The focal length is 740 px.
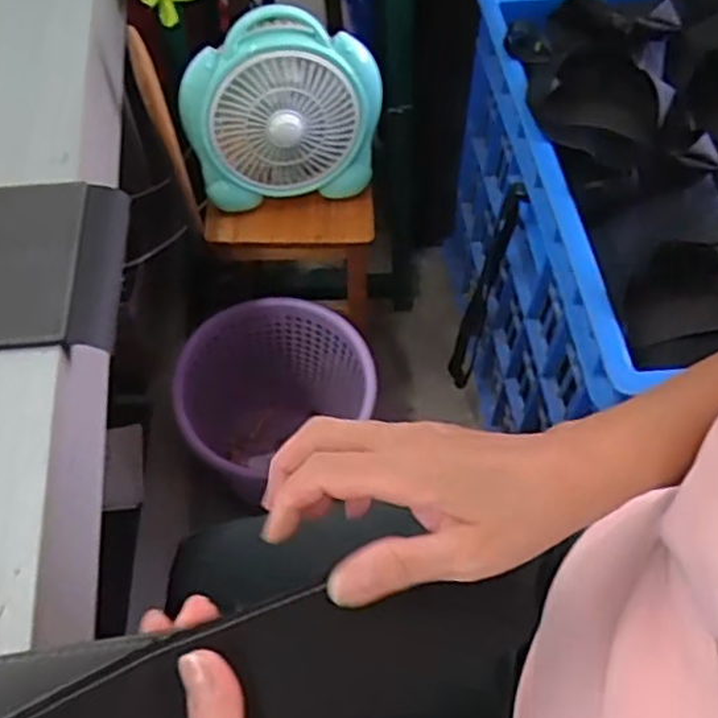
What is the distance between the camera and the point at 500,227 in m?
0.964

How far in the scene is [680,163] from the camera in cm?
75.7

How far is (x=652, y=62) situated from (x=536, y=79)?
0.180m

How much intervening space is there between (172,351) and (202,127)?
35.2cm

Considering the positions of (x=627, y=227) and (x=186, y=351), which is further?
(x=186, y=351)

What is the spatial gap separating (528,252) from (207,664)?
72.7 cm

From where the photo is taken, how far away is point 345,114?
0.895 meters

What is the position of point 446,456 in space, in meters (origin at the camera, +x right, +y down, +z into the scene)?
(0.039, 0.044, 0.339)

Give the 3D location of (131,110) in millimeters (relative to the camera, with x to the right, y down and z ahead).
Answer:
(-302, -330, 959)

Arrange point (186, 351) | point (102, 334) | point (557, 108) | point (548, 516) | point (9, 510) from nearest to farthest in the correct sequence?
1. point (548, 516)
2. point (9, 510)
3. point (102, 334)
4. point (557, 108)
5. point (186, 351)

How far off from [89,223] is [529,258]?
54.6cm

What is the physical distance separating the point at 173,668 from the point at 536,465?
0.573 feet

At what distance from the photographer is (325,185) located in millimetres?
964

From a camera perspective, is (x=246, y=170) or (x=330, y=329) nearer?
(x=246, y=170)

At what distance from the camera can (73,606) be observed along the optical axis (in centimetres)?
44.7

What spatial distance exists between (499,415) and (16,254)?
29.44 inches

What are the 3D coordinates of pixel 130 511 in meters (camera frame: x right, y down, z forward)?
(-0.301, 0.200, 0.969)

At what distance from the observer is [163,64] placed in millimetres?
956

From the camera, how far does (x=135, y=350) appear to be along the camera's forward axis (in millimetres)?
1031

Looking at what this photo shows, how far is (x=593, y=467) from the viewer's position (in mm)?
339

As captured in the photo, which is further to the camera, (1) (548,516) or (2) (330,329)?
(2) (330,329)

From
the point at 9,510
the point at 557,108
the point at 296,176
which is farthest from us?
the point at 296,176

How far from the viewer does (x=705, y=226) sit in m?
0.772
